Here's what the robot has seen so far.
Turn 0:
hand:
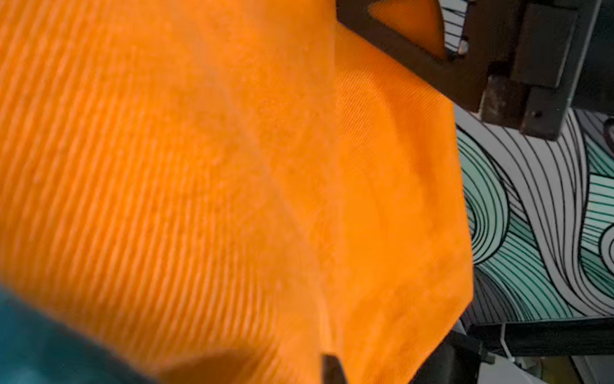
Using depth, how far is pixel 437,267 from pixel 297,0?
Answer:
roughly 171 mm
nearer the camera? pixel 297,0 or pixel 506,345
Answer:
Looks like pixel 297,0.
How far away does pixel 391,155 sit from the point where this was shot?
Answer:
260 mm, roughly.
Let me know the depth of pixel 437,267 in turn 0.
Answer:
Somewhere near 295 mm.
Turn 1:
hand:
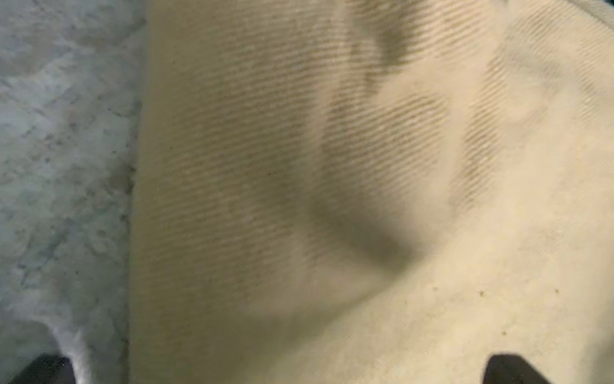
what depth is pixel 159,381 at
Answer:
Depth: 109 mm.
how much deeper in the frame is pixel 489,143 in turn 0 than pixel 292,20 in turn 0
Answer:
Roughly 398 mm.
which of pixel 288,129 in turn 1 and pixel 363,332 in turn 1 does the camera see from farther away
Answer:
Pixel 363,332 in turn 1 sits farther back.
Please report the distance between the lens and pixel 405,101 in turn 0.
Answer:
Around 252 mm.
